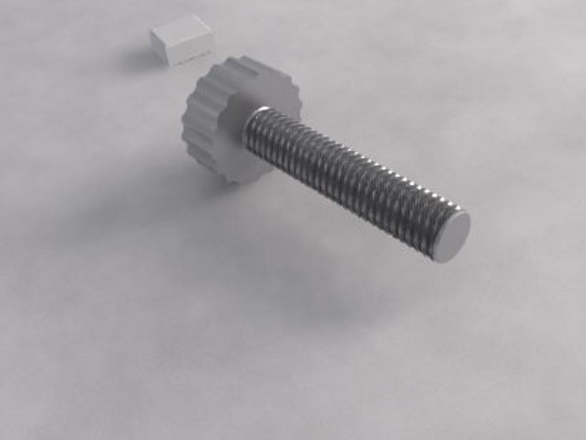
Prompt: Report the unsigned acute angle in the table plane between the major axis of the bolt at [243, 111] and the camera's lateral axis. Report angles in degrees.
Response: Approx. 46°.

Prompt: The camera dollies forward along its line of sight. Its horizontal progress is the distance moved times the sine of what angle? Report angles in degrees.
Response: Approx. 47°.

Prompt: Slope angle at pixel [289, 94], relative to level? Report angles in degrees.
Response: Approx. 90°.

